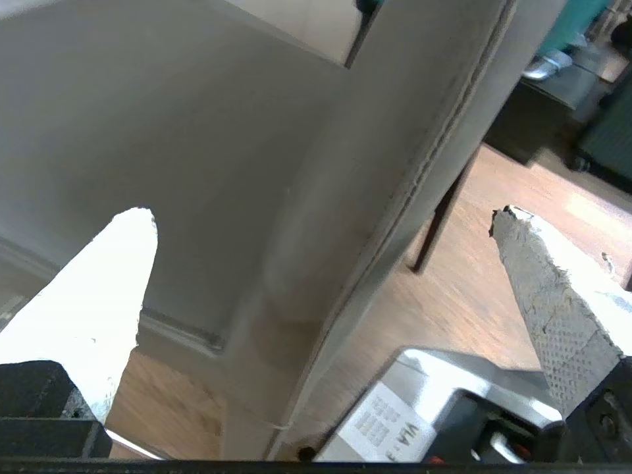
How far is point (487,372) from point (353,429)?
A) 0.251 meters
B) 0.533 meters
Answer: A)
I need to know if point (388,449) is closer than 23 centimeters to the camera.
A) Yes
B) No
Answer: B)
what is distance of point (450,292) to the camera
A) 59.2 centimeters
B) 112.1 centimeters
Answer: B)
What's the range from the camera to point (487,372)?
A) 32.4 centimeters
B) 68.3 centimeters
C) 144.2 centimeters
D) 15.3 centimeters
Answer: B)
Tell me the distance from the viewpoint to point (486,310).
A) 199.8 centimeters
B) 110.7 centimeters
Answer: B)
